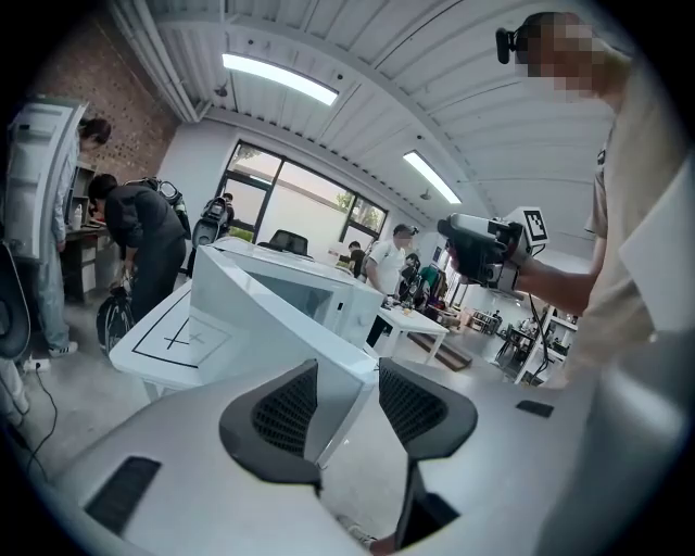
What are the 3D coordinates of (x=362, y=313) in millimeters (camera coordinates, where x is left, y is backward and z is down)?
(-40, -447, 93)

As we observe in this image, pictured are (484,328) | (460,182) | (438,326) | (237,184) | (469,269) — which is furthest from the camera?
(484,328)

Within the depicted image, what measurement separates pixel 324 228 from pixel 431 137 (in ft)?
8.570

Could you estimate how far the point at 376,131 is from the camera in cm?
183.2

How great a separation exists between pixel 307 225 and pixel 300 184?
877 millimetres

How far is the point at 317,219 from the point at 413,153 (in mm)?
2293

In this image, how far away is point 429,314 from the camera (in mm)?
4235

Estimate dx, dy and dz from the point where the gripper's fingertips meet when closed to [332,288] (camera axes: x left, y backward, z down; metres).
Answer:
(0.046, -0.306, -0.031)

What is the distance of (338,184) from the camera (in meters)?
3.307

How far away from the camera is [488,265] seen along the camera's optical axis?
9.45 inches

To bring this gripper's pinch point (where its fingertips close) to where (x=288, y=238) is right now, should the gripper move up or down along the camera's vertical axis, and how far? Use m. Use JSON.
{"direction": "up", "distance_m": 0.406}

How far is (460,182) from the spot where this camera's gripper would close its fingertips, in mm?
3178

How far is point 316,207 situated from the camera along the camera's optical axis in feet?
10.806

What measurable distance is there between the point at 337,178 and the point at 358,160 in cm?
63.0

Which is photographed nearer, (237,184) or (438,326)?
(438,326)

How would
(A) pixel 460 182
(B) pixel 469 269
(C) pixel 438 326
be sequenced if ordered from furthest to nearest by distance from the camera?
(A) pixel 460 182 → (C) pixel 438 326 → (B) pixel 469 269

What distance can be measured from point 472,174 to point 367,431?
3.306 metres

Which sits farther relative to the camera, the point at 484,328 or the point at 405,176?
the point at 484,328

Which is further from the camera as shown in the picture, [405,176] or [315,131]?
[405,176]

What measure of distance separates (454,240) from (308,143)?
340.3cm

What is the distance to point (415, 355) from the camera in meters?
2.572

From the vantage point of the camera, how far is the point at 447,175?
2128 millimetres

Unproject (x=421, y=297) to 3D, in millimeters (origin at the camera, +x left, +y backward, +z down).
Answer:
(-2089, -4377, 492)

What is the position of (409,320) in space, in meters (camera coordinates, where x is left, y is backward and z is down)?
(-0.621, -1.555, 0.414)

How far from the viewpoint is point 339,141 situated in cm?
229.5

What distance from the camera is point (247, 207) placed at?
2.711 metres

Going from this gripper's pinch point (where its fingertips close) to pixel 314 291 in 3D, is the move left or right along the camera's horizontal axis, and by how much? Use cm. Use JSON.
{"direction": "left", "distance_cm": 12.4}
